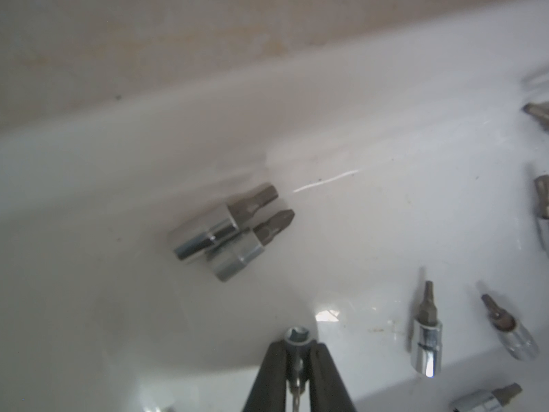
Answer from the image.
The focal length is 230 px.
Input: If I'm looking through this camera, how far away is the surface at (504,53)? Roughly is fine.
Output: Approx. 8 centimetres
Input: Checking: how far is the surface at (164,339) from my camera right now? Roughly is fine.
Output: Approx. 8 centimetres
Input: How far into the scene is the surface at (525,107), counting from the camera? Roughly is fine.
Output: Approx. 8 centimetres
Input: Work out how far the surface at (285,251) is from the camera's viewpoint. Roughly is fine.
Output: Approx. 8 centimetres
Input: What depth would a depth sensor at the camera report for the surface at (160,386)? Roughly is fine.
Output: Approx. 9 centimetres
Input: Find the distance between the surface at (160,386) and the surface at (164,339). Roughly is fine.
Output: Approx. 2 centimetres
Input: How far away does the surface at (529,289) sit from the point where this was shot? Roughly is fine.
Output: Approx. 10 centimetres
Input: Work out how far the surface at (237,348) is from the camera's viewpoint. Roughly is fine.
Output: Approx. 9 centimetres
